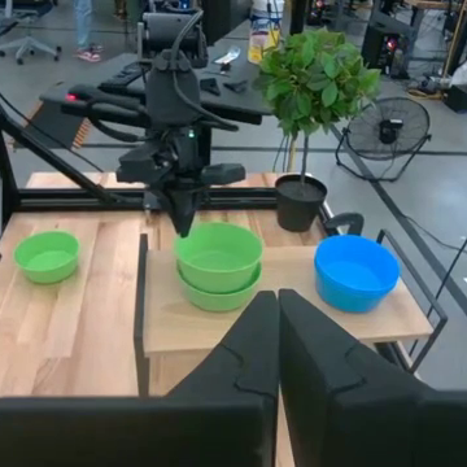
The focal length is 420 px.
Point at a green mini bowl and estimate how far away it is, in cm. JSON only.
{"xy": [213, 302], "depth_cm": 55.4}
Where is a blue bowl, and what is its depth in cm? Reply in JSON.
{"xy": [358, 267], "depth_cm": 62.8}
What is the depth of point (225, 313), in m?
0.573
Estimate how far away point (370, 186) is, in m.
2.840
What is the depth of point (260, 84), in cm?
79.8
